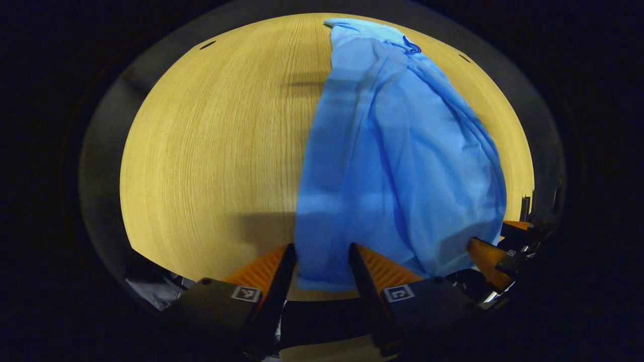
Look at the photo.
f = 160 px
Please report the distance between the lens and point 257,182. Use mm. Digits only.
143
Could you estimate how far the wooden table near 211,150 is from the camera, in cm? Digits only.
14.2
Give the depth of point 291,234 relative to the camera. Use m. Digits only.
0.141
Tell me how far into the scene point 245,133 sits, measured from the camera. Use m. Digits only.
0.144
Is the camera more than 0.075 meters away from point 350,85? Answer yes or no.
yes
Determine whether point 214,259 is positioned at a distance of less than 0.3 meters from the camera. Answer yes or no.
yes
